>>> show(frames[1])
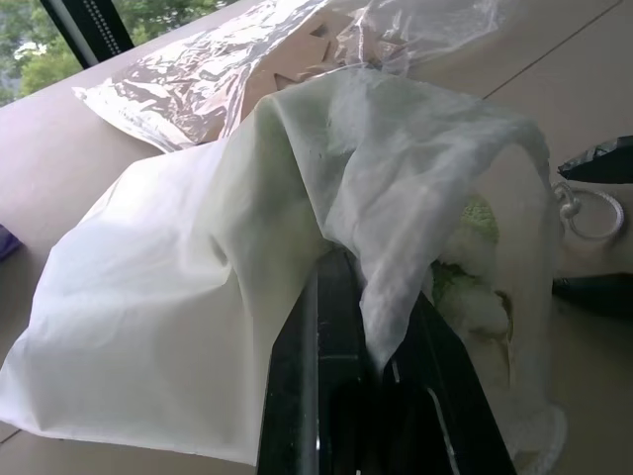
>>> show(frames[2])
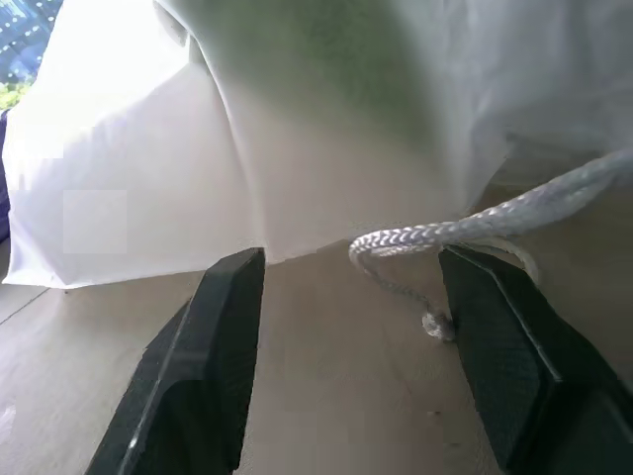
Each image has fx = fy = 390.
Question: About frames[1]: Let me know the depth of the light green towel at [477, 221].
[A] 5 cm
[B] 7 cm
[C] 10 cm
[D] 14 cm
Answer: [C] 10 cm

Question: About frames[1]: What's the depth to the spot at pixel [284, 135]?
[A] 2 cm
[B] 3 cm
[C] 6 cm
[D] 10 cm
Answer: [D] 10 cm

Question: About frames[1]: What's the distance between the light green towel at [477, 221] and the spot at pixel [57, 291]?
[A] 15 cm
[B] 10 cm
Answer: [A] 15 cm

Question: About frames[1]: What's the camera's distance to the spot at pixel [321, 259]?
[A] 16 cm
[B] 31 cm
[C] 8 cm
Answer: [C] 8 cm

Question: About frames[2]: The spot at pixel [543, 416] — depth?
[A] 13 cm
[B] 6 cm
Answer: [B] 6 cm

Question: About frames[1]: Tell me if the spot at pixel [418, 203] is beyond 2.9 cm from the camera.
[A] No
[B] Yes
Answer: [B] Yes

